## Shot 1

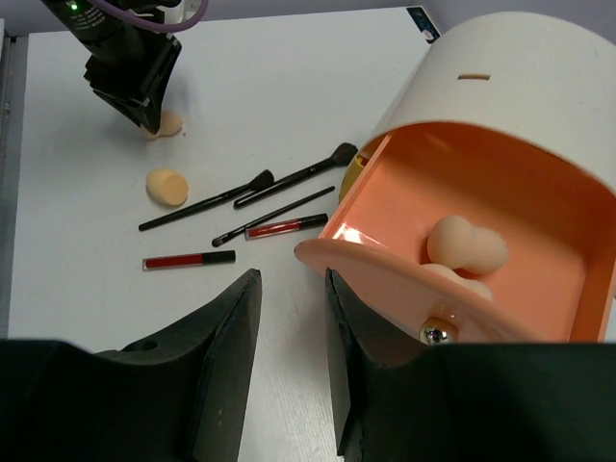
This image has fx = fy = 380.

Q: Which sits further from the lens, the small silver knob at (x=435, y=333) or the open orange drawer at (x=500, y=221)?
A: the open orange drawer
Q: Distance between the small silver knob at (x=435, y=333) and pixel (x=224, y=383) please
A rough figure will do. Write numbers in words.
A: seventeen centimetres
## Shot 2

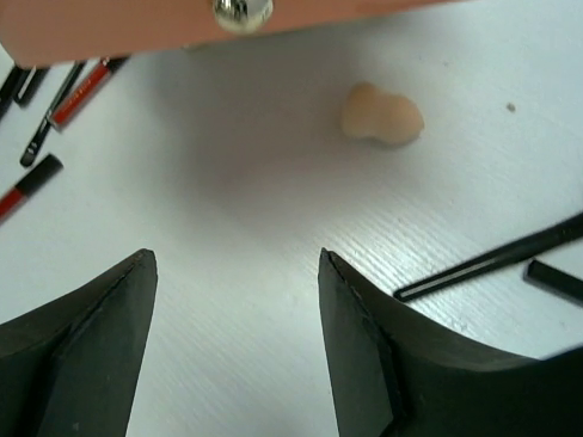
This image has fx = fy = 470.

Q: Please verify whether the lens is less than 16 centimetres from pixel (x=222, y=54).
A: no
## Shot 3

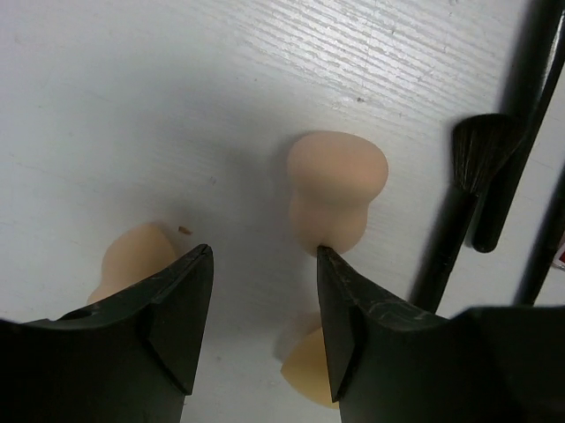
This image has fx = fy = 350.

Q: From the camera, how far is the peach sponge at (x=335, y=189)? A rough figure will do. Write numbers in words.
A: thirteen centimetres
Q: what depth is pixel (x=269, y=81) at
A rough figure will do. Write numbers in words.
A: fifteen centimetres
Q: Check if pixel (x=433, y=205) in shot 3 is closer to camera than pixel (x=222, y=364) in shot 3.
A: yes
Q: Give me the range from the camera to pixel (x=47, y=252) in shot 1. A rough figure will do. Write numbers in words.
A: forty-three centimetres
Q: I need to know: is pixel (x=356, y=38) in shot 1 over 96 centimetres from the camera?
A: no
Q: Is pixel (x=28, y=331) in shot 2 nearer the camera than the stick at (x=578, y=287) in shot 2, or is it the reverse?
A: pixel (x=28, y=331) in shot 2
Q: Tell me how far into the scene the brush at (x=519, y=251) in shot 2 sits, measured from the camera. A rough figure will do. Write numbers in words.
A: thirty-one centimetres
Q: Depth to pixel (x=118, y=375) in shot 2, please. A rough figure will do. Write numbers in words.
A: eleven centimetres
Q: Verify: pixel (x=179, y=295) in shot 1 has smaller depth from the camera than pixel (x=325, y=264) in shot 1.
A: no
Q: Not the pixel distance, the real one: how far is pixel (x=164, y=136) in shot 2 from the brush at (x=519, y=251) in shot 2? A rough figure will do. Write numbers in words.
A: twenty-seven centimetres
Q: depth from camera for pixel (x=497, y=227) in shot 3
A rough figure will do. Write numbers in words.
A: sixteen centimetres
